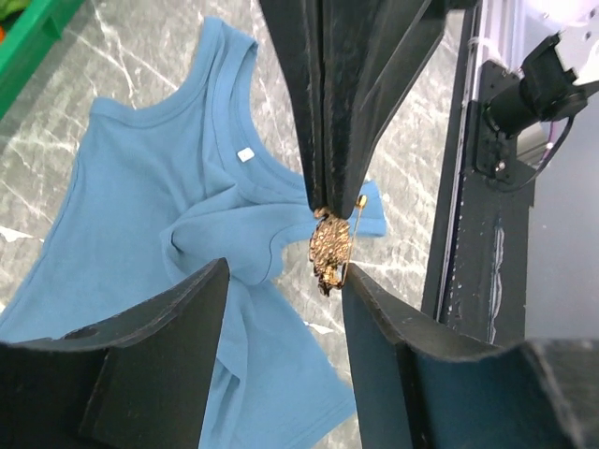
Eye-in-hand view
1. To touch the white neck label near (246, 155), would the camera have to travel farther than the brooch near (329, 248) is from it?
Yes
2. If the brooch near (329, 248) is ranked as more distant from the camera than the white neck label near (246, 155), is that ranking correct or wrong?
Wrong
